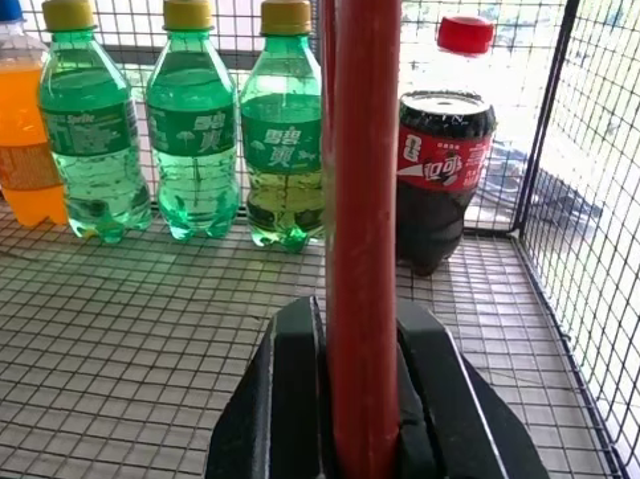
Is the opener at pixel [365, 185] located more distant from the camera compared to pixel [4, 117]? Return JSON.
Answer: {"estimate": false}
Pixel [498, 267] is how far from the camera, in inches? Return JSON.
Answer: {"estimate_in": 14.9}
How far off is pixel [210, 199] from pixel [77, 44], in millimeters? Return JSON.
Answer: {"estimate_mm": 133}
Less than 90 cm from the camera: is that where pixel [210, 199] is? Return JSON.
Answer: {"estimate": true}
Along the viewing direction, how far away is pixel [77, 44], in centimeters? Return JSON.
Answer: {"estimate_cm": 33.7}
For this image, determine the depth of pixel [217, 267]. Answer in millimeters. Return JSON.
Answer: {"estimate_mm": 370}
